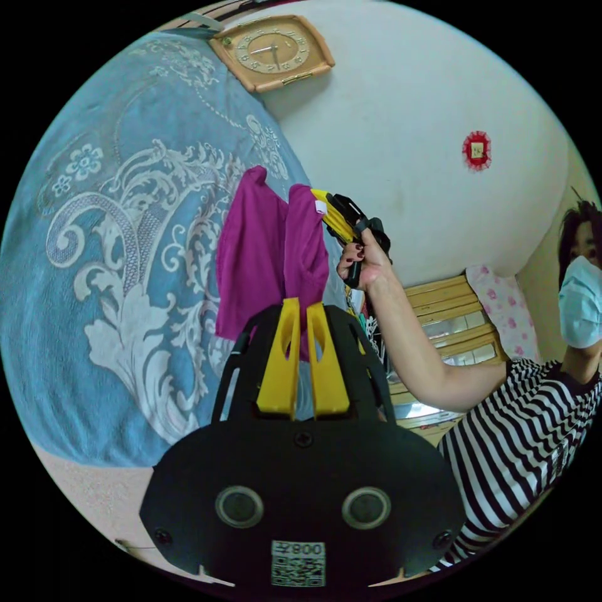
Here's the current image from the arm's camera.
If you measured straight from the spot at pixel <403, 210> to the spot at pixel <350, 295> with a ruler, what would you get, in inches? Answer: 29.5in
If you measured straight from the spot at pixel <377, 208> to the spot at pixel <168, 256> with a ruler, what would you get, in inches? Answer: 50.8in
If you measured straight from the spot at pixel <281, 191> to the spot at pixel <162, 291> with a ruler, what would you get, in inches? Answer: 19.1in
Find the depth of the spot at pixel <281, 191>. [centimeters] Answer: 47.0cm
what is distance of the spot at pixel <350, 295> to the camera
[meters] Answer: 1.179m
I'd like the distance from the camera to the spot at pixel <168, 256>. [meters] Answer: 0.138m
